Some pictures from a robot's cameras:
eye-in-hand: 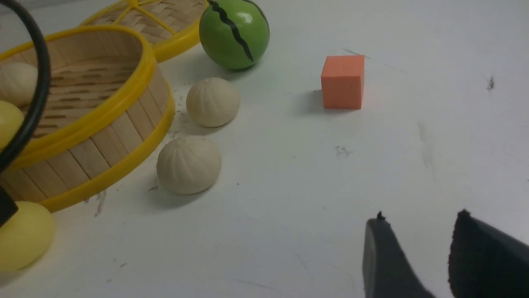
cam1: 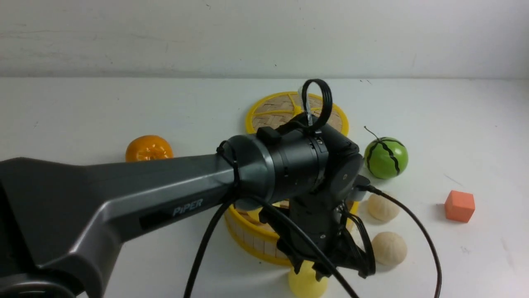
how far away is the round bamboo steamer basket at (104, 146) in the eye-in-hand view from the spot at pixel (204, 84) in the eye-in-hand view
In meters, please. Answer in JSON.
{"result_m": 0.103}
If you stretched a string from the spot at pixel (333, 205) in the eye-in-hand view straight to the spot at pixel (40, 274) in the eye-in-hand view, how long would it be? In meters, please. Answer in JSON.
{"result_m": 0.223}
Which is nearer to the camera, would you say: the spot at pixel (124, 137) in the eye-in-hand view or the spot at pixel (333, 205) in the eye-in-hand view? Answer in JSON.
{"result": "spot at pixel (333, 205) in the eye-in-hand view"}
